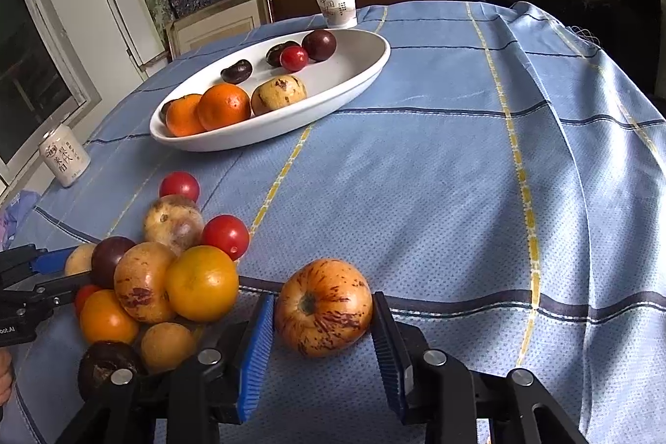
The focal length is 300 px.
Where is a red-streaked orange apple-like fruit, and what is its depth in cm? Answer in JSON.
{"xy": [324, 307], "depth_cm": 10.2}
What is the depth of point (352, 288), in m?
0.106
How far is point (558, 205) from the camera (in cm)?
12.4
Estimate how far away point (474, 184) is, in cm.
16.3
